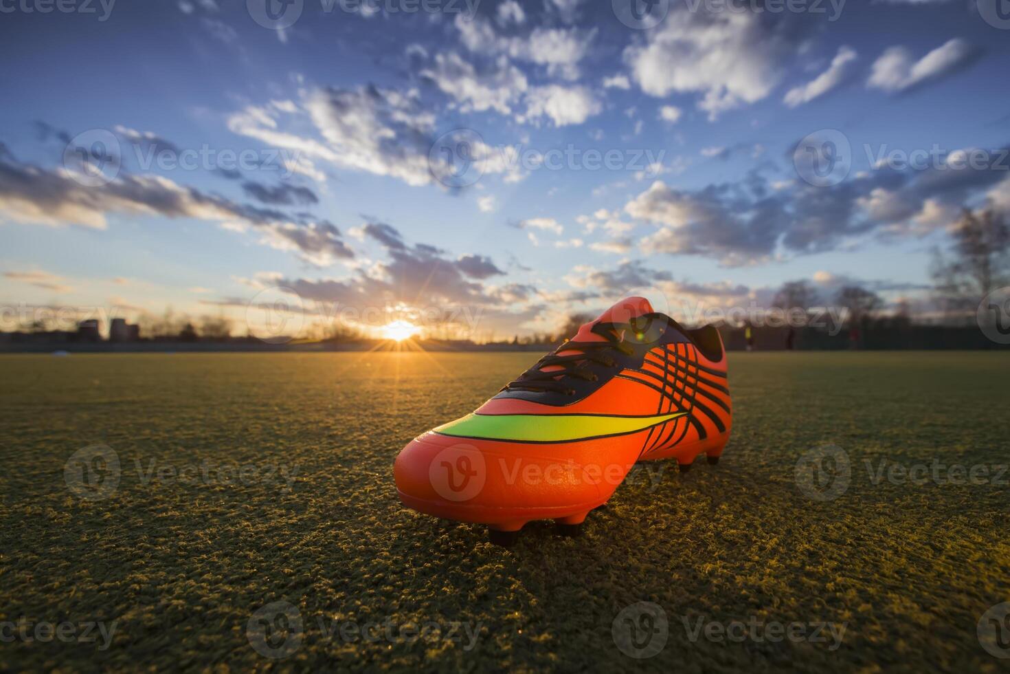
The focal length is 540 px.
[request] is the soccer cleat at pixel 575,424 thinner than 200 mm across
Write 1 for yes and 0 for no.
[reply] 1
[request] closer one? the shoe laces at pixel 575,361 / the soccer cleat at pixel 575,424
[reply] The soccer cleat
